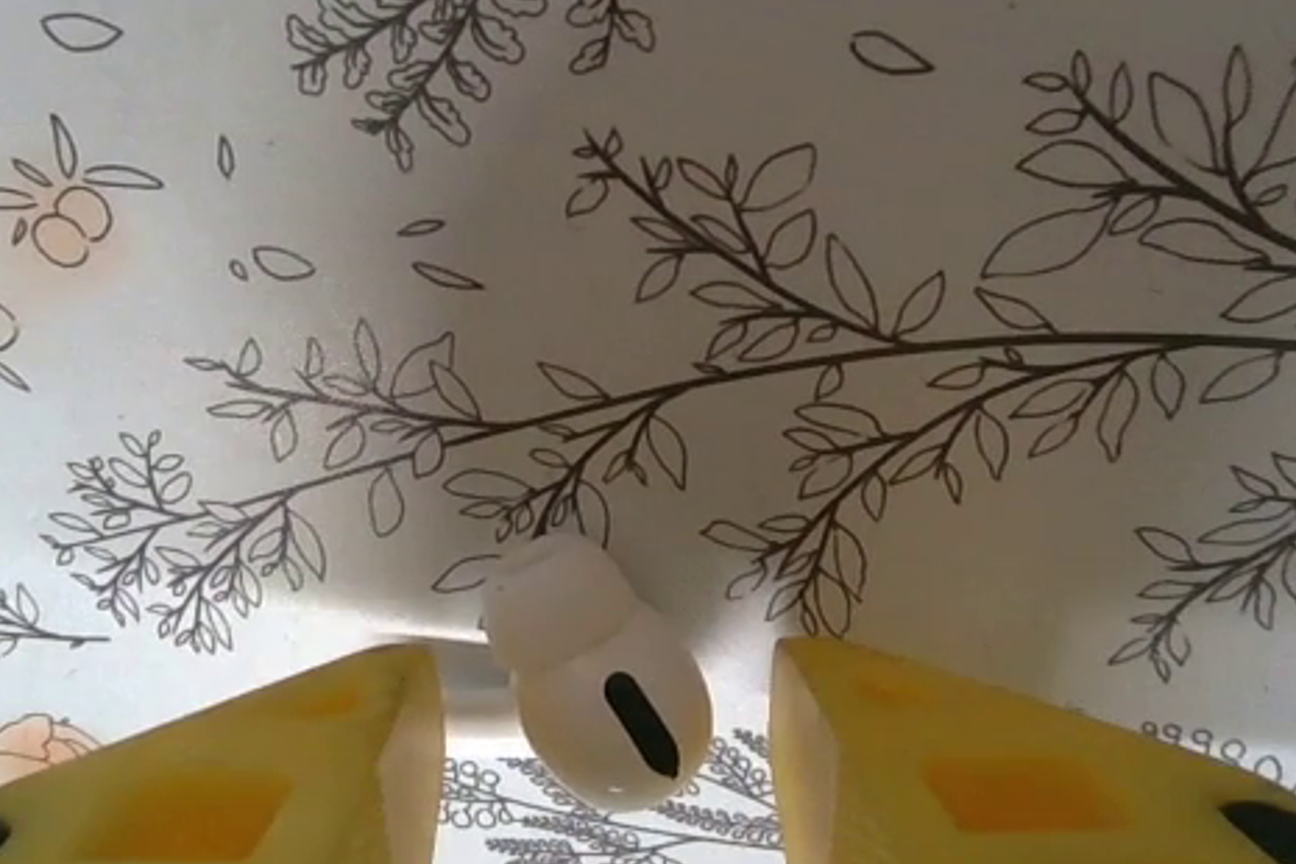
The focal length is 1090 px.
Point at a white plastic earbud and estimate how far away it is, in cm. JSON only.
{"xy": [606, 681], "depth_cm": 8.7}
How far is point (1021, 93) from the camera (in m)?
0.074
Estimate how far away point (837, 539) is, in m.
0.091
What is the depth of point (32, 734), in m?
0.120
